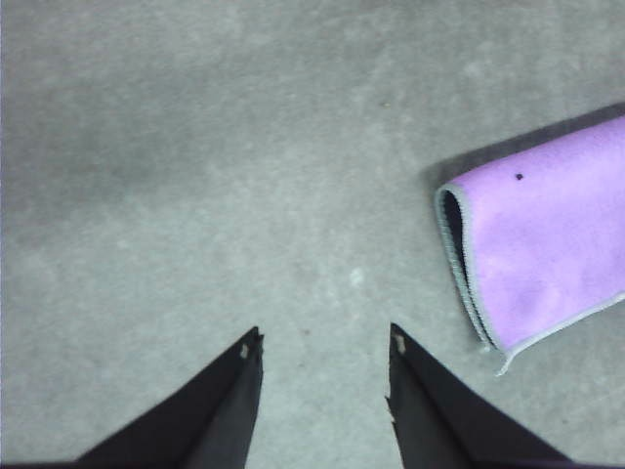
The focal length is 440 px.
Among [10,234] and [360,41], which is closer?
[10,234]

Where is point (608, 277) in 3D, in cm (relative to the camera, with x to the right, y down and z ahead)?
(19.1, 2.9, 30.0)

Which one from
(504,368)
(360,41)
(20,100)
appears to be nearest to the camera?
(20,100)

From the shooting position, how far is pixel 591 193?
283mm

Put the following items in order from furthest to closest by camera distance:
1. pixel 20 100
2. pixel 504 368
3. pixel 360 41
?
pixel 504 368, pixel 360 41, pixel 20 100

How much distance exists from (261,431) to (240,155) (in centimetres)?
16.0

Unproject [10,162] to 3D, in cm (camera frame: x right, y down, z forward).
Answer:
(-15.4, -3.5, 21.7)

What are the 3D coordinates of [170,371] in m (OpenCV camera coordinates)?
(-0.085, 0.076, 0.244)

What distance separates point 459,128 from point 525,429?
22.6 cm

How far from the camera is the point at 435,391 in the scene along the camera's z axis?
91 millimetres

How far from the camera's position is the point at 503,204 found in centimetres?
26.3

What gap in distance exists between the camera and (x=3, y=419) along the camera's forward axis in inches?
8.87

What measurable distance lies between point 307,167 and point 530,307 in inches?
6.57

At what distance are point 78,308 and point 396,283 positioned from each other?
0.177 m

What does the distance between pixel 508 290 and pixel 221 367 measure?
0.224 metres

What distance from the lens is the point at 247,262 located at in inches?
9.85

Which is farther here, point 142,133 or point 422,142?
point 422,142

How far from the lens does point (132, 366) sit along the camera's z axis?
23.9cm

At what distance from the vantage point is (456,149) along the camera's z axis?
0.277 metres

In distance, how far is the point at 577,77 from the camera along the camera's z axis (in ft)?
0.966

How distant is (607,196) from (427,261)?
126 mm

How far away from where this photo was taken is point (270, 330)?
10.12 inches

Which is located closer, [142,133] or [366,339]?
[142,133]
